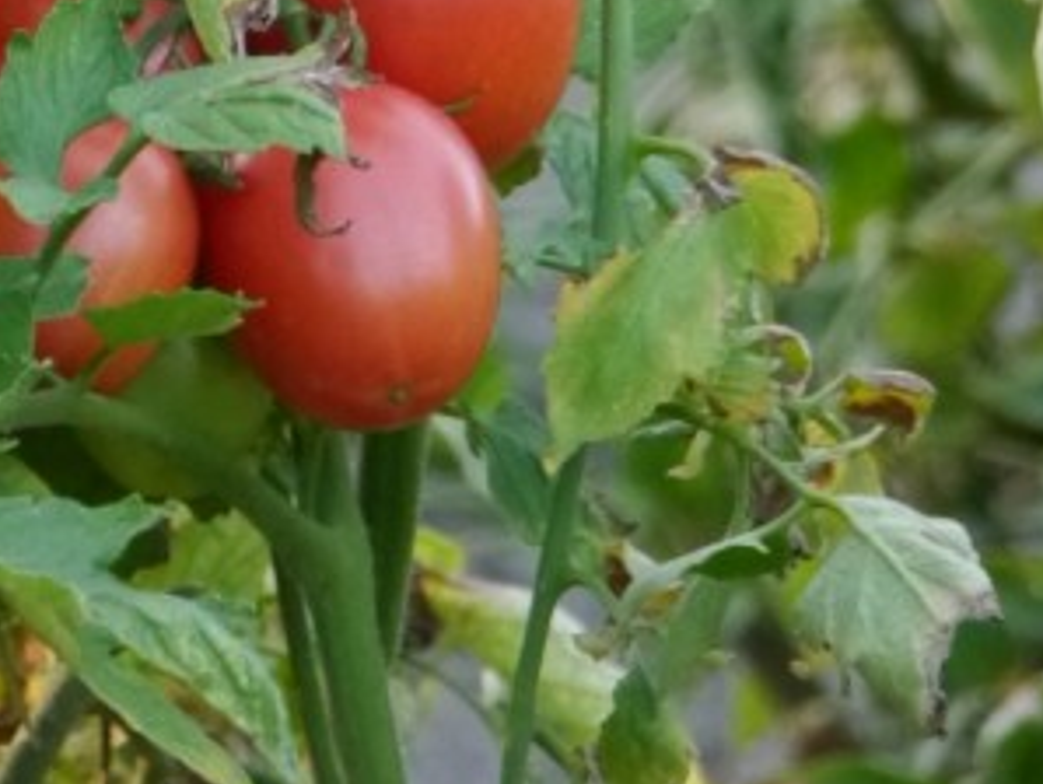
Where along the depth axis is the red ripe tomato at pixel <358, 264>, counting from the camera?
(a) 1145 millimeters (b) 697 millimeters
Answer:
(a)
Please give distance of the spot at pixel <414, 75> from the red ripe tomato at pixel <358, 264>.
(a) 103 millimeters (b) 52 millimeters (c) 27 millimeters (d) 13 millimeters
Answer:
(b)
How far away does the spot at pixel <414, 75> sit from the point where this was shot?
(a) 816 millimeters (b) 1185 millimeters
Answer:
(b)
